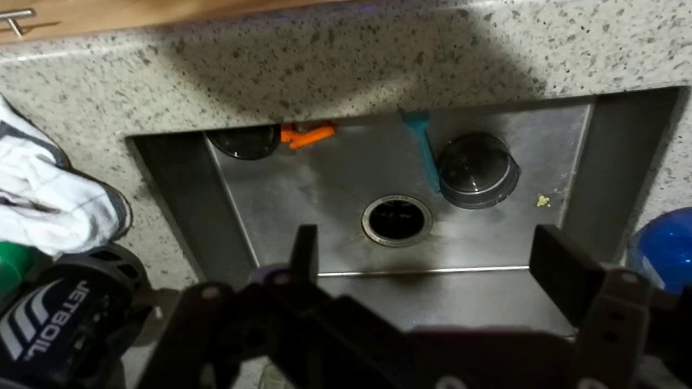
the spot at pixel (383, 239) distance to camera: 0.68 m
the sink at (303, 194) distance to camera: 0.63 m
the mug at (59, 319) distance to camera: 0.40 m
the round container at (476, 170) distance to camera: 0.56 m
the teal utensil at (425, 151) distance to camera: 0.56 m
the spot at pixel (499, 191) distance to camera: 0.57 m
